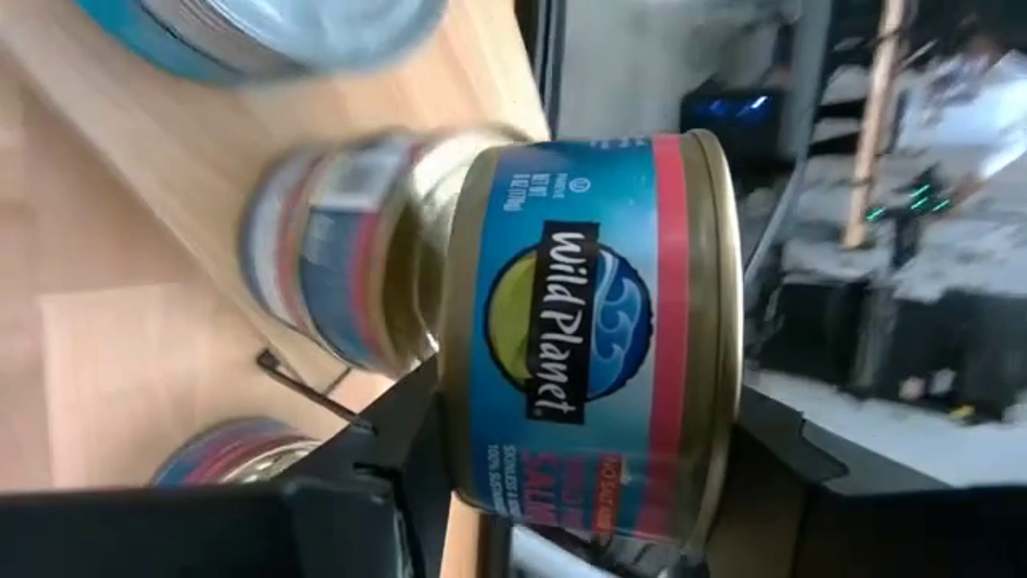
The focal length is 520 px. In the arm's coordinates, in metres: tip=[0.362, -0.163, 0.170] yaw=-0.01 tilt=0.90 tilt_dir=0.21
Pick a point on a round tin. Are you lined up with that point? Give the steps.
Round tin: at (589, 350)
Going straight down, the gripper lands at: (423, 340)
Gap right in the picture ~ -0.019 m (measured parallel to the ground, though from here the point appears right of the landing spot)
Gap up in the picture ~ 0.014 m
Picture right, in the arm's axes = (cos(yaw), sin(yaw)) = (cos(-0.01), sin(-0.01)) = (1.000, -0.010)
Picture up, in the arm's axes = (-sin(yaw), cos(yaw)) = (0.010, 1.000)
Move = gap right * picture right + gap up * picture up = -0.019 * (1.000, -0.010) + 0.014 * (0.010, 1.000) = (-0.019, 0.014) m
Goal = tip + move = (0.362, -0.163) + (-0.019, 0.014) = (0.343, -0.149) m
Length of the move = sqrt((-0.019)**2 + 0.014**2) = 0.024 m
Lined up (within 0.02 m)? 0.024 >= 0.02, so no
